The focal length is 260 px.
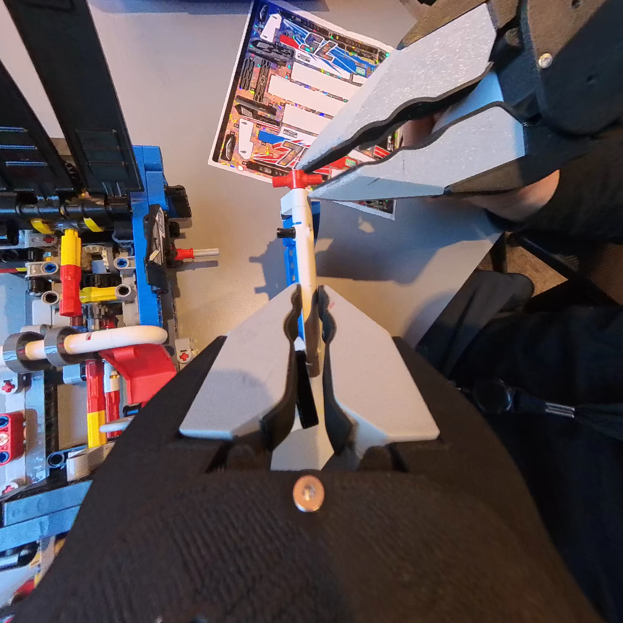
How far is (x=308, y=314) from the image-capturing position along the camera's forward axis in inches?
5.24

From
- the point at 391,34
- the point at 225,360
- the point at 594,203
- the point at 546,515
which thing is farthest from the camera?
the point at 391,34

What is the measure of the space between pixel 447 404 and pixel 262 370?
0.054m

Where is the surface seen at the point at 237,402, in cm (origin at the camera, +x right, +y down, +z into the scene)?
(-2.0, 2.5, 7.1)

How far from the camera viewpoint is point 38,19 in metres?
0.090

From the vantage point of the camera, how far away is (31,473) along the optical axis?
0.130m

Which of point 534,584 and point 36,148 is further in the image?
point 36,148

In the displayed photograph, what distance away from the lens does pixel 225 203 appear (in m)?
0.198

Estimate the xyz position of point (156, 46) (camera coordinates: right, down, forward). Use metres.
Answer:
(-0.125, -0.213, 0.210)

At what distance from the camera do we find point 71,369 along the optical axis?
14.3 centimetres

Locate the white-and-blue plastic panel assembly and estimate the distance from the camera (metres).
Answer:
(303, 249), 0.129 metres

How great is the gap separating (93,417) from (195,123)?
0.702 feet

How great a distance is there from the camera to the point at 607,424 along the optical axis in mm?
169

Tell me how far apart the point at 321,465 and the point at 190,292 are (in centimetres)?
14.7

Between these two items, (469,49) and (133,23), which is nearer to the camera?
(469,49)

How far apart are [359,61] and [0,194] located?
0.314 meters

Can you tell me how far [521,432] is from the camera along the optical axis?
0.670 feet

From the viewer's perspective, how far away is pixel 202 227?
0.190m
